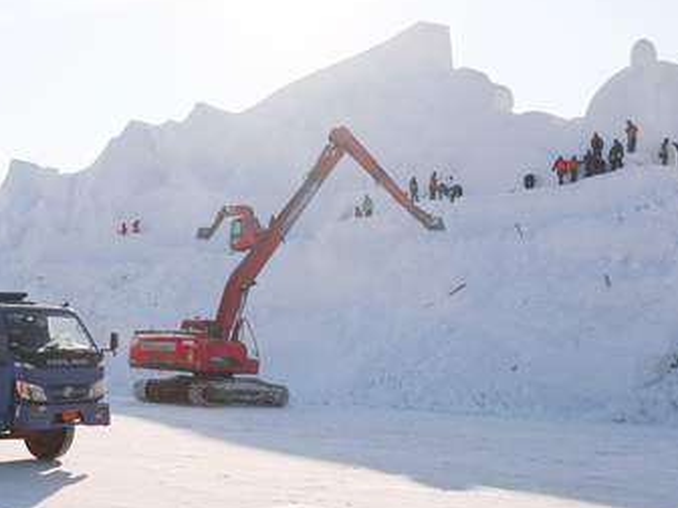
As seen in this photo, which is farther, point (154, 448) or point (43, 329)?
point (154, 448)

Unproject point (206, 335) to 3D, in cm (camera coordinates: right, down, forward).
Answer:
(-371, 230, 2723)

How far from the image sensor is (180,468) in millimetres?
15031

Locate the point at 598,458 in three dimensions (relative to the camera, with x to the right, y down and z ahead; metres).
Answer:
(4.63, 3.69, 18.41)

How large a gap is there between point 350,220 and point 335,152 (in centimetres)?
1214

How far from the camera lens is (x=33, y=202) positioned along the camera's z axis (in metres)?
65.6

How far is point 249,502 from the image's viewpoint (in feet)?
40.1

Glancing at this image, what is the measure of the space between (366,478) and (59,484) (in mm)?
4486

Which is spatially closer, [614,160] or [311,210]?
[614,160]

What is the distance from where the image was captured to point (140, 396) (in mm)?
28922

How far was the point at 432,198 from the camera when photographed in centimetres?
4420

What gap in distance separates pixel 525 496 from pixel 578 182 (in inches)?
1003

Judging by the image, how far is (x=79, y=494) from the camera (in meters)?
12.4

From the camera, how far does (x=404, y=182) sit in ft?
170

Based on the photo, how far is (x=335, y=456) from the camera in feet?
56.3

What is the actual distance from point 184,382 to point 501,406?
29.2ft

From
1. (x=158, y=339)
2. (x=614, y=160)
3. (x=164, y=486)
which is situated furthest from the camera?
(x=614, y=160)

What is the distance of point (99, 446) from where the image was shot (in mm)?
17451

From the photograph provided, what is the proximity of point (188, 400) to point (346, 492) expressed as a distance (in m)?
14.7

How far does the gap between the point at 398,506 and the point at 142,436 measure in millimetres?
8437

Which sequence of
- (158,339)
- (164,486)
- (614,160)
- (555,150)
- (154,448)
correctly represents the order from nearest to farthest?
1. (164,486)
2. (154,448)
3. (158,339)
4. (614,160)
5. (555,150)

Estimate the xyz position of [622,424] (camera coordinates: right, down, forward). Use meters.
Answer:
(7.10, 4.30, 25.85)

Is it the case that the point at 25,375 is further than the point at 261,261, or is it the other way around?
the point at 261,261
